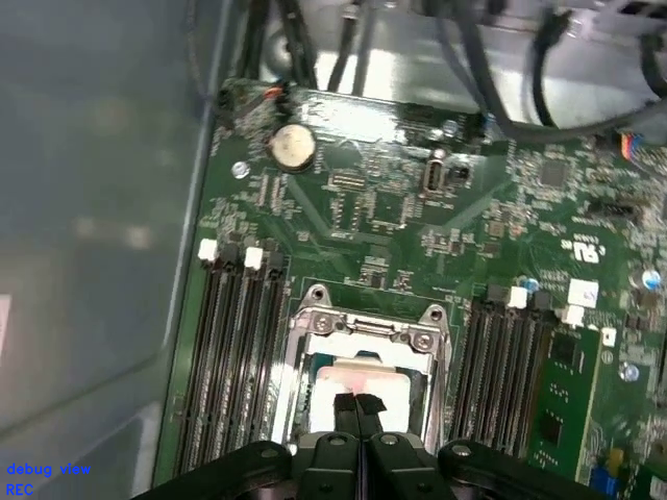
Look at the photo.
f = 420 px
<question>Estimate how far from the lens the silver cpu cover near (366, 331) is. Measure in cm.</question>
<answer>19 cm.</answer>
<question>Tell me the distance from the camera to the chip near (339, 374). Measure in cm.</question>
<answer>19 cm.</answer>
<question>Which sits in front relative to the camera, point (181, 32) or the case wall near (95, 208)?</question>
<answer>The case wall near (95, 208).</answer>
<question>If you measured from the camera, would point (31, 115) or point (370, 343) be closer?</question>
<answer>Point (31, 115).</answer>
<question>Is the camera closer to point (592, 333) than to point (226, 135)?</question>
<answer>Yes.</answer>
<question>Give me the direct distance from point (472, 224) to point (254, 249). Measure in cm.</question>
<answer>10 cm.</answer>
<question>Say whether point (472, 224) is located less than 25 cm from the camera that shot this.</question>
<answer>Yes.</answer>
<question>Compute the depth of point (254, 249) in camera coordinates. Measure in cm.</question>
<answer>18 cm.</answer>
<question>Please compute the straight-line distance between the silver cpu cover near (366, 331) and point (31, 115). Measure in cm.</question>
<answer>14 cm.</answer>
